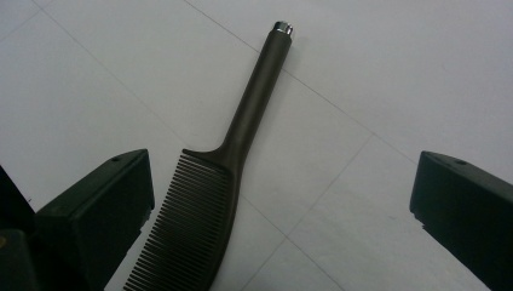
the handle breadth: 1.6 centimetres
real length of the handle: 11.1 centimetres
